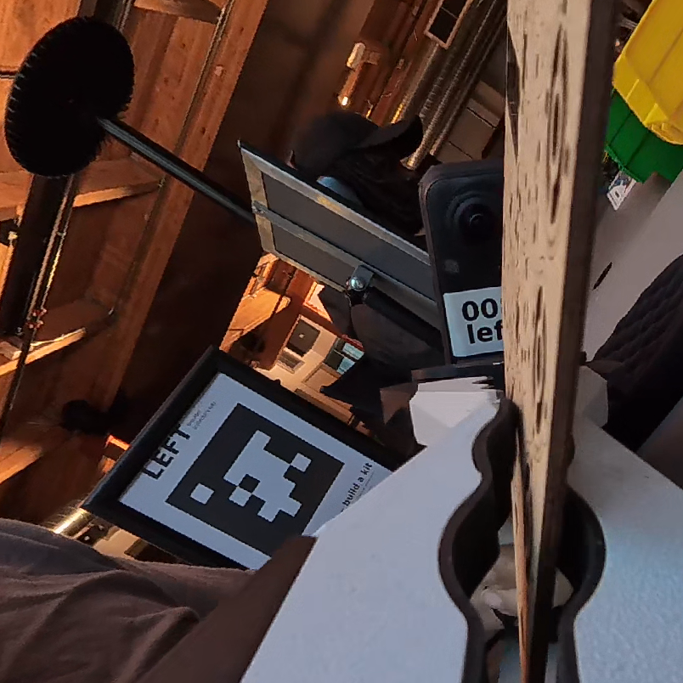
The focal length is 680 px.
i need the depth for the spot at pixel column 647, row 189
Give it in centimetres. 79.0
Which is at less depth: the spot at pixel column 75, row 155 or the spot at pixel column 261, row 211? spot at pixel column 261, row 211
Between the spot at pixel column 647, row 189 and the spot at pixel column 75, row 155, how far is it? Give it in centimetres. 168.3
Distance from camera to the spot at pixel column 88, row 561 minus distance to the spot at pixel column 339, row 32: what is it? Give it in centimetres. -509.0
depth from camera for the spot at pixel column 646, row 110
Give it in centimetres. 62.4
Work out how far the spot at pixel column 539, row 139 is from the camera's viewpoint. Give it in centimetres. 9.8
